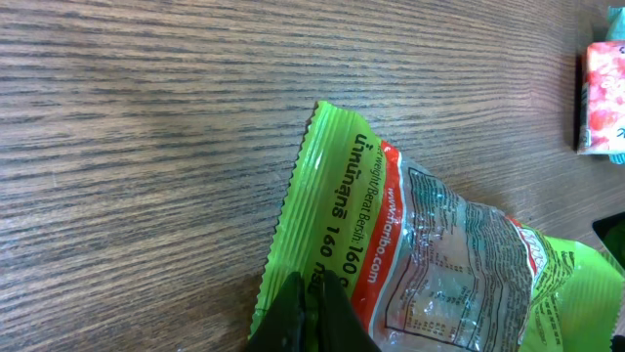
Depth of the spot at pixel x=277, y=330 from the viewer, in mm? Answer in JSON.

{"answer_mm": 62}

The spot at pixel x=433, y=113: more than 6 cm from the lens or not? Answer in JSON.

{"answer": true}

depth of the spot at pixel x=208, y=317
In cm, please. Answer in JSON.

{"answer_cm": 8.7}

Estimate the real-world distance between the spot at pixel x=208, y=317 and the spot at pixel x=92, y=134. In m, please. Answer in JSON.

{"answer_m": 0.055}

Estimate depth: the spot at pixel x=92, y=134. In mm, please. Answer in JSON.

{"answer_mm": 72}

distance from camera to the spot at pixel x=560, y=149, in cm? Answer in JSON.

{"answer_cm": 21.6}

